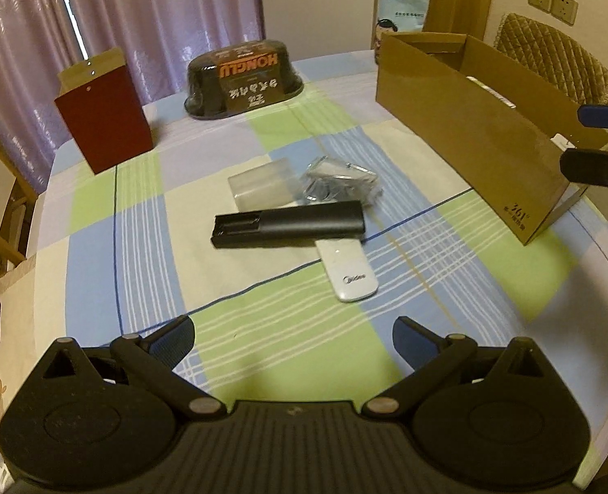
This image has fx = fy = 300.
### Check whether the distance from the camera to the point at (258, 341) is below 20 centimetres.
No

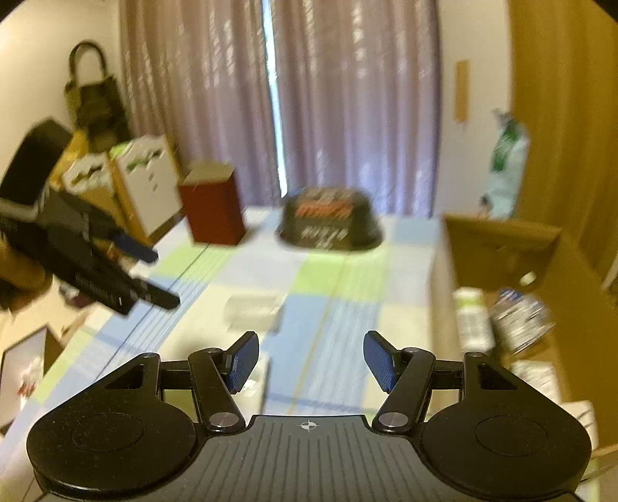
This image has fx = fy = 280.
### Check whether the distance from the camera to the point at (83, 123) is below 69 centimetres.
No

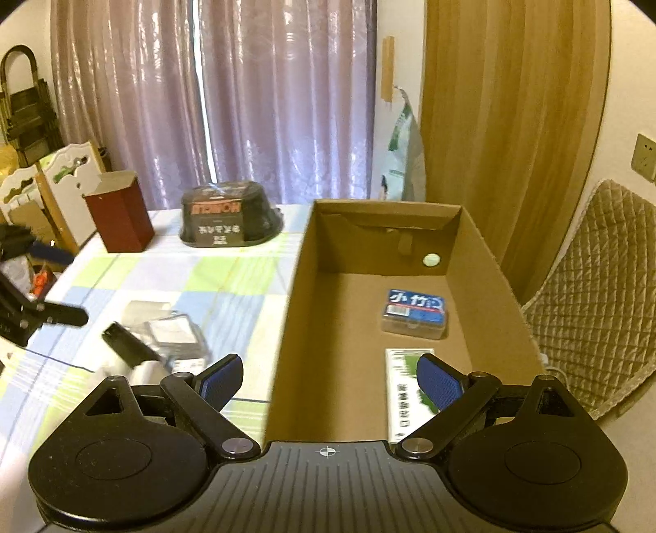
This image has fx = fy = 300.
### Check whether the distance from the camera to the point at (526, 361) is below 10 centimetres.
No

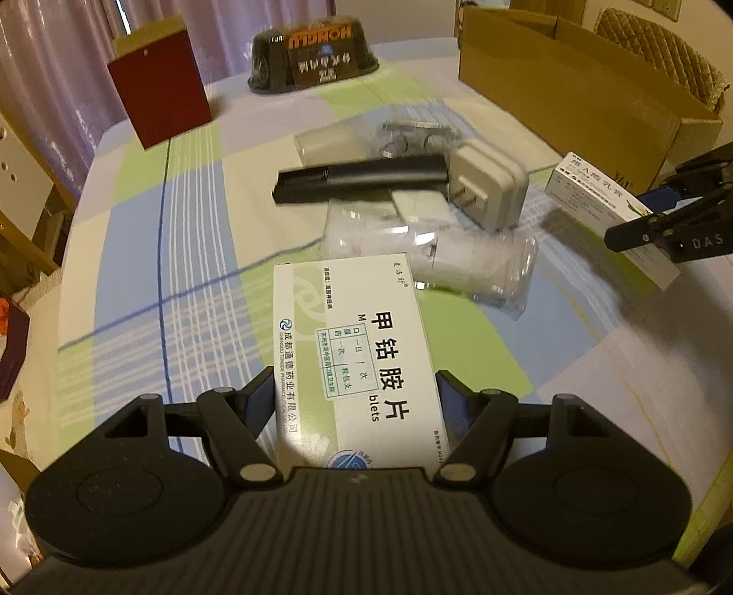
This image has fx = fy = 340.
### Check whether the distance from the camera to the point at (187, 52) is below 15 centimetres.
No

